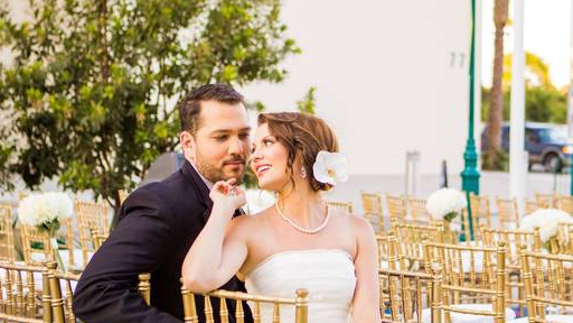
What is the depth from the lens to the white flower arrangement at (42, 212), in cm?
643.8
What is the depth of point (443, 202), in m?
9.258
